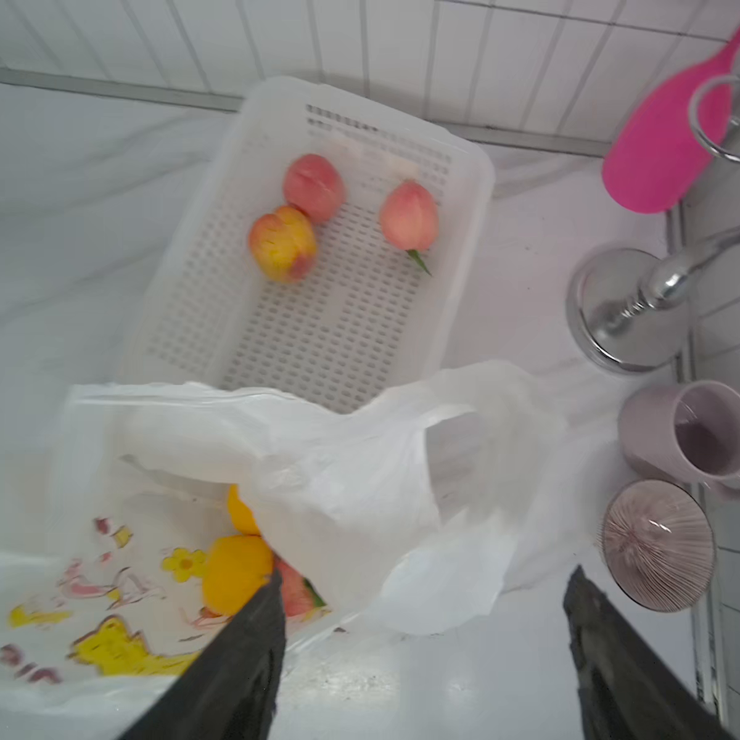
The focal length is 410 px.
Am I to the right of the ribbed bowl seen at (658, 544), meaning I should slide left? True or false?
false
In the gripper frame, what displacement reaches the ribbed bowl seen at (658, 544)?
right: 24.0 cm, then down: 25.1 cm, then forward: 24.4 cm
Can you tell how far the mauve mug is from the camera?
43.6 cm
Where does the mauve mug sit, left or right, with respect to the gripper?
right
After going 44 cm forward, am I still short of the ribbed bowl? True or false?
false
